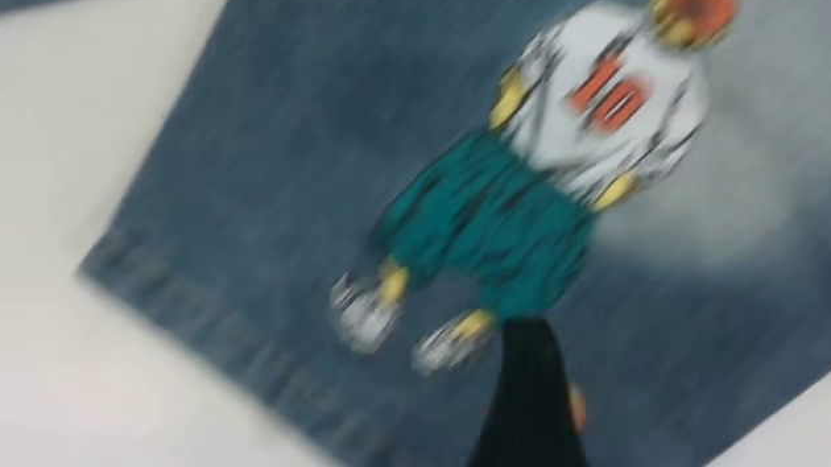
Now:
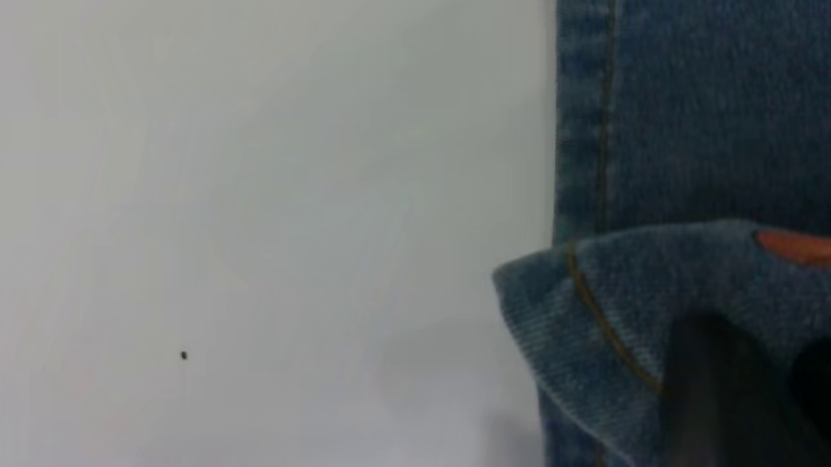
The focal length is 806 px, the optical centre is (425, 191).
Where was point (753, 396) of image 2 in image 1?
on the gripper
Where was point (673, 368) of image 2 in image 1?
on the gripper
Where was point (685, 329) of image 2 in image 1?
on the gripper
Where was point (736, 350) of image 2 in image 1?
on the gripper
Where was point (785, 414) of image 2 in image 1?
on the gripper
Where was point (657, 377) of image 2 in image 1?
on the gripper
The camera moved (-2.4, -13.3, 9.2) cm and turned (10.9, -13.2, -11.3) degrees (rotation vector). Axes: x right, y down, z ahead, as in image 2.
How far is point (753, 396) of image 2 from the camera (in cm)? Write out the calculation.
In image 1: it moves with the camera, so can't triangulate
Depth by eye ~ 10.1 cm
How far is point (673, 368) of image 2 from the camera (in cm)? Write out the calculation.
In image 1: it moves with the camera, so can't triangulate
Depth by eye ~ 11.7 cm
